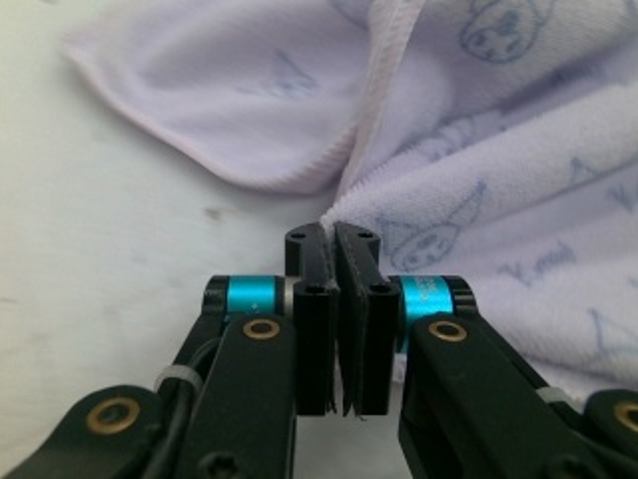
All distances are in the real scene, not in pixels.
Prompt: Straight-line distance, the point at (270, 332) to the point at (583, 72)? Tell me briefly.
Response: They're about 15.6cm apart.

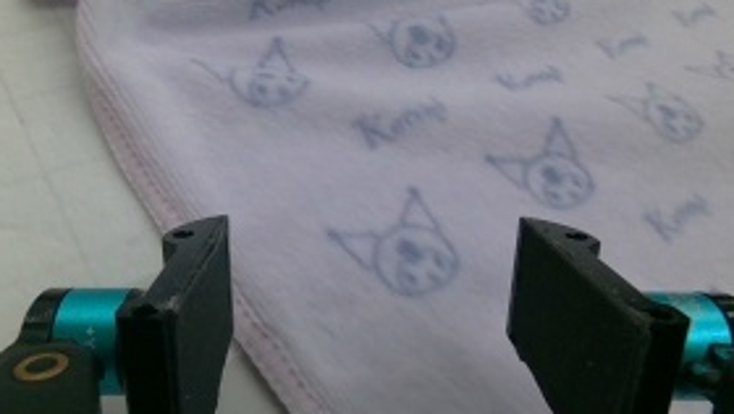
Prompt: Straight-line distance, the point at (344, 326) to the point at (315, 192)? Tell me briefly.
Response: They're about 3.2cm apart.

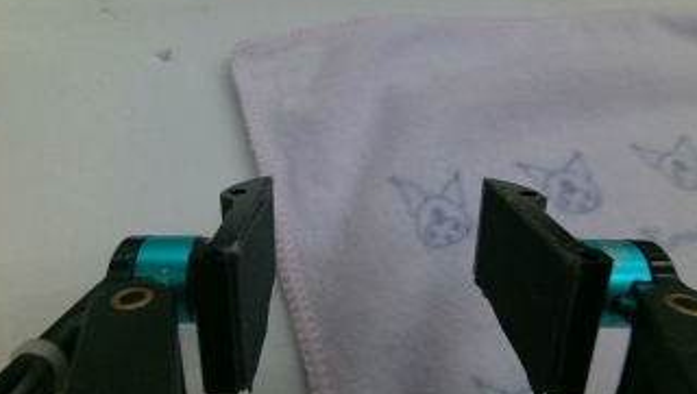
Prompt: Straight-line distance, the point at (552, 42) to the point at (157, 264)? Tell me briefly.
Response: They're about 20.8cm apart.

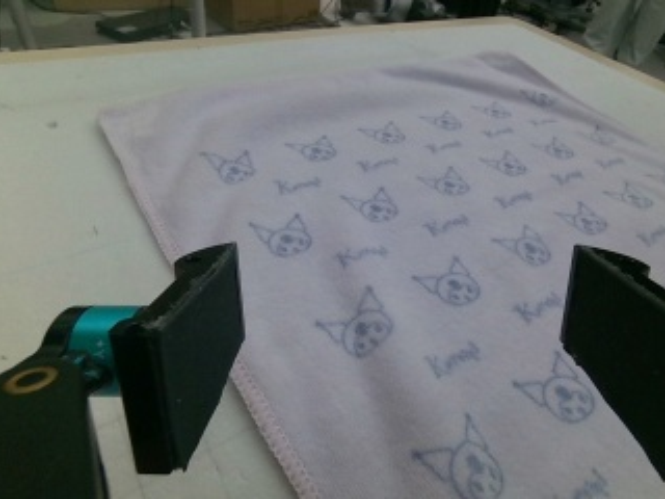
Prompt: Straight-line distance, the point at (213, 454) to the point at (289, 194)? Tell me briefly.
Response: They're about 13.6cm apart.

